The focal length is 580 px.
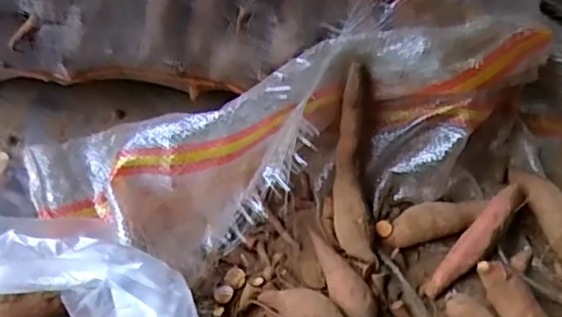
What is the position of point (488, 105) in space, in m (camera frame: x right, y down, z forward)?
(0.173, -0.044, 0.484)

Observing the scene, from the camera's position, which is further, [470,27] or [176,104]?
[176,104]

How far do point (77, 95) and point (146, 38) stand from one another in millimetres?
144

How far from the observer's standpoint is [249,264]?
0.485m

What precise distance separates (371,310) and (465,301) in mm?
78

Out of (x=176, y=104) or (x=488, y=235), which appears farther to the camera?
(x=176, y=104)

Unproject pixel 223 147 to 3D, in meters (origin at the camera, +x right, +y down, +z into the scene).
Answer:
(-0.046, -0.008, 0.461)

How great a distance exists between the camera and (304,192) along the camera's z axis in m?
0.523

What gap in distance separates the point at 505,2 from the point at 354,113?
16.2 centimetres

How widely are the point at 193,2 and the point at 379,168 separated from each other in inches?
8.45

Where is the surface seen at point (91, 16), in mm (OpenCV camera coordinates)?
(-144, -108, 442)

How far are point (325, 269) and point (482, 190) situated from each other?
0.563 ft

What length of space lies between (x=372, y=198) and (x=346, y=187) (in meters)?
0.031

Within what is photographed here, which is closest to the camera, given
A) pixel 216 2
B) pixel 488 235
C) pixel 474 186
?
pixel 216 2

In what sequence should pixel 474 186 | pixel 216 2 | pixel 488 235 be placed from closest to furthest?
pixel 216 2 < pixel 488 235 < pixel 474 186

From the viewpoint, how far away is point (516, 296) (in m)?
0.462

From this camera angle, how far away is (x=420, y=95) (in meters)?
0.480

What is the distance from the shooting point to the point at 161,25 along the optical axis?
44.9 centimetres

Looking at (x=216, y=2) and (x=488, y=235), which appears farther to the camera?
(x=488, y=235)

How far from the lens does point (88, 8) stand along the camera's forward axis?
438mm

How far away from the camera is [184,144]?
0.456 meters

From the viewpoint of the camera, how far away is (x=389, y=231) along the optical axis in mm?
496

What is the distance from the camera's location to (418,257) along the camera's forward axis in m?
0.507
